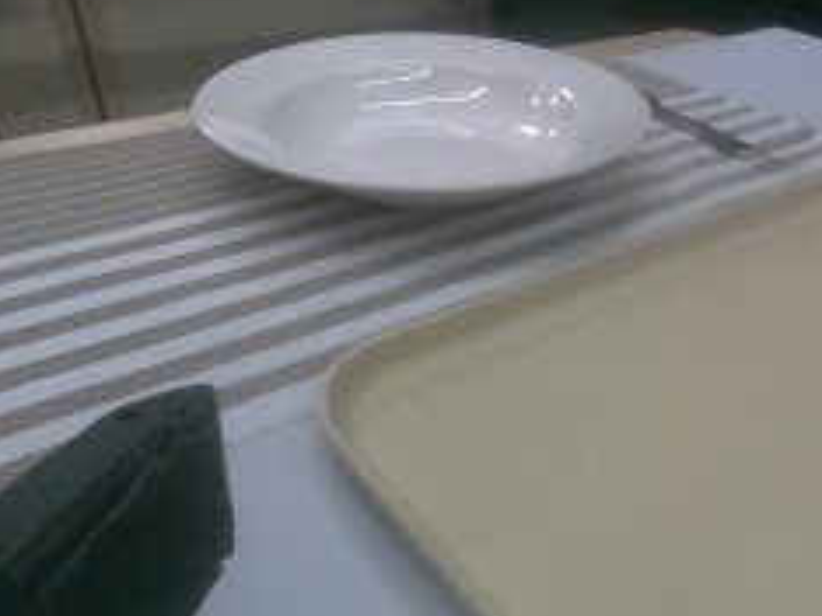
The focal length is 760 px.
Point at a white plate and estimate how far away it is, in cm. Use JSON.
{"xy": [417, 120], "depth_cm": 41.5}
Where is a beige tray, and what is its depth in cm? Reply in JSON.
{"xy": [645, 442], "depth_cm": 22.6}
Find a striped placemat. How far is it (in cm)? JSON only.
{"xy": [124, 267], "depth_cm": 29.2}
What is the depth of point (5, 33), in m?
1.231
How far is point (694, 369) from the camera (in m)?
0.256
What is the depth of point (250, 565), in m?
0.187
